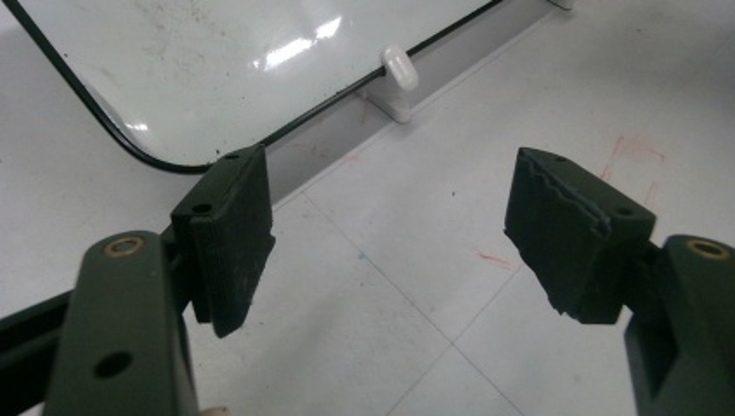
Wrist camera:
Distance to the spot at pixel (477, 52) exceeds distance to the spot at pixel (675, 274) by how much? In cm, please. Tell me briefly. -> It's 17.2 cm deeper.
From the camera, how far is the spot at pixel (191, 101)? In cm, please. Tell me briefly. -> The depth is 13.9 cm.
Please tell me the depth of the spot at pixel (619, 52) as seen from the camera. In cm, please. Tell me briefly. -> The camera is 24.5 cm from the spot at pixel (619, 52).
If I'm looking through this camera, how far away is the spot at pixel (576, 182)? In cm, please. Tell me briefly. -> Roughly 8.5 cm.
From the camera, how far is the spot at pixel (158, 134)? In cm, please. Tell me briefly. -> About 13.4 cm.
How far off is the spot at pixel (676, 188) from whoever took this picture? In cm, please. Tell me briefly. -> It's roughly 19.0 cm from the lens.
